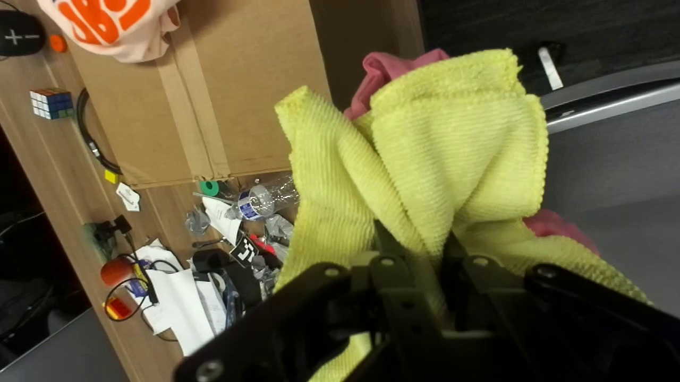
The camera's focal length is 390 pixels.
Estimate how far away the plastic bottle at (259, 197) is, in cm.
78.0
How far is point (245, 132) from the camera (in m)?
0.439
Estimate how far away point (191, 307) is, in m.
1.019
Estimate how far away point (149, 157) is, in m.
0.520
